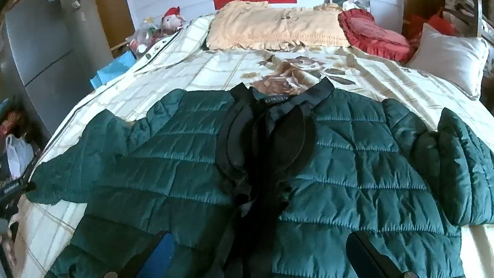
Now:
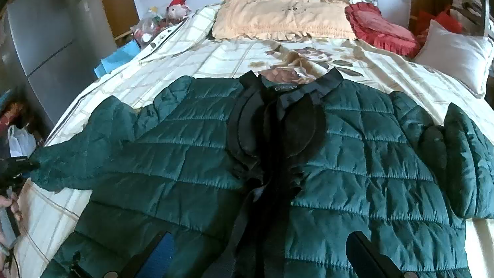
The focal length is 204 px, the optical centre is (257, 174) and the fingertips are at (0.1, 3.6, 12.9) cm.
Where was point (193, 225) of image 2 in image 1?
[182, 241]
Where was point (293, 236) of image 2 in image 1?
[281, 251]
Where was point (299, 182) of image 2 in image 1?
[287, 196]
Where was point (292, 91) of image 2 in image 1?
[283, 103]
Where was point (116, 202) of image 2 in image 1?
[109, 216]
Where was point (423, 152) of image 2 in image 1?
[415, 160]
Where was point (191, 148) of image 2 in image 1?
[181, 163]
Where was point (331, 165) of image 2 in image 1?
[320, 178]
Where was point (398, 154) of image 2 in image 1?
[390, 164]
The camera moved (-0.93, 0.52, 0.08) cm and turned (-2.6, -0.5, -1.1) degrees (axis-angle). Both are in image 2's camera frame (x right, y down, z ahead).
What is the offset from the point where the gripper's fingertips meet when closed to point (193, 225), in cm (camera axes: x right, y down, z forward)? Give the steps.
Match in image 1: (182, 241)
Lens distortion: small
Without the rotation = (182, 241) rotated by (2.6, 0.5, 1.1) degrees = (184, 229)
Parallax in x = 184 - 193 = -9 px, too small to triangulate
Depth ≈ 15.9 cm
Right of the camera ≈ -5.3 cm
Down from the camera ≈ 4.3 cm
Offset = (right, down, depth) - fingertips = (-5.3, 4.3, 15.9) - (0.1, 3.6, 12.9) = (-5.4, 0.7, 3.0) cm
Between the fingers? no
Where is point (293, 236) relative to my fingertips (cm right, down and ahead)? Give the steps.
Match in image 1: (281, 251)
Lens distortion: too large to triangulate
Depth ≈ 14.7 cm
Right of the camera ≈ 2.8 cm
Down from the camera ≈ 4.7 cm
Offset = (right, down, depth) - fingertips = (2.8, 4.7, 14.7) - (0.1, 3.6, 12.9) = (2.7, 1.1, 1.8) cm
Between the fingers? maybe
